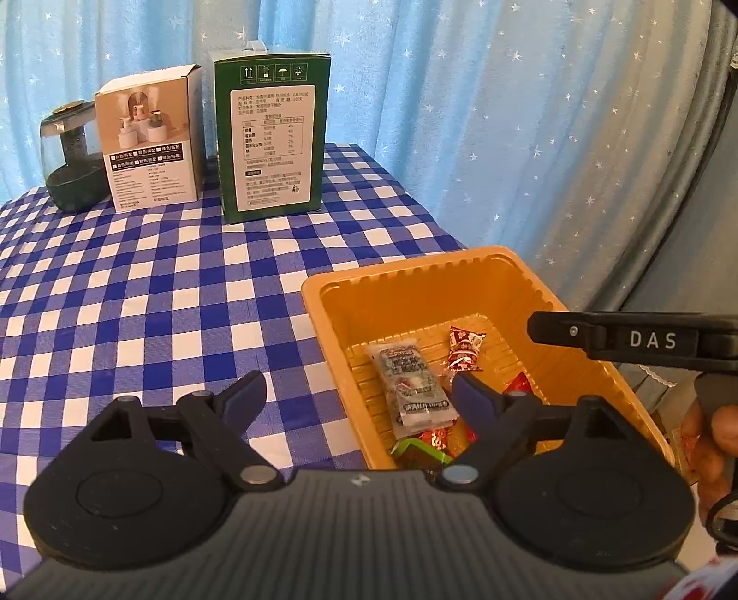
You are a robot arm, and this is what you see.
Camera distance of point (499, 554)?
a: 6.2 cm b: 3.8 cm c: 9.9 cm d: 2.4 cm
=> b
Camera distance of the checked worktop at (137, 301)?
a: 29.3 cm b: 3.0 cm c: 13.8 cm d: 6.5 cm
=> a
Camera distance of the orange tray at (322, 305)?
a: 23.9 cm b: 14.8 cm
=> a
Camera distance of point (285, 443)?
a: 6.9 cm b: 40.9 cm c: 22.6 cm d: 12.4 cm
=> c
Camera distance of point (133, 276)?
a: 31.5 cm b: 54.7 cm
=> a
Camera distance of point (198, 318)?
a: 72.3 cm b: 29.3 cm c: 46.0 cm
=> b
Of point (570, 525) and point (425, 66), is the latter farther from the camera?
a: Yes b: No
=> a
